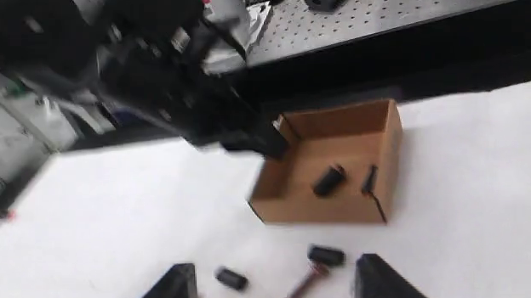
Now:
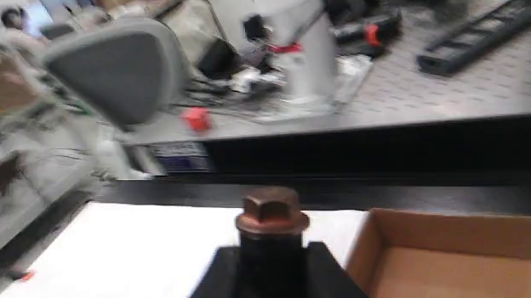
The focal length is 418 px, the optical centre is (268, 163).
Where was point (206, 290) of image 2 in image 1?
on the gripper
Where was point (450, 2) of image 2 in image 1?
out of view
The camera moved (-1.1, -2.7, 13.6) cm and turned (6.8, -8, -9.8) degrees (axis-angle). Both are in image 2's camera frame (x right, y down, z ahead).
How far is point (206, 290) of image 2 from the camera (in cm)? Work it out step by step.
Same point in image 1: it moves with the camera, so can't triangulate
Estimated depth ≈ 9.8 cm
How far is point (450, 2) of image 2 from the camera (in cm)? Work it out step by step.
Same point in image 1: out of view, so can't triangulate
Estimated depth ≈ 87.9 cm
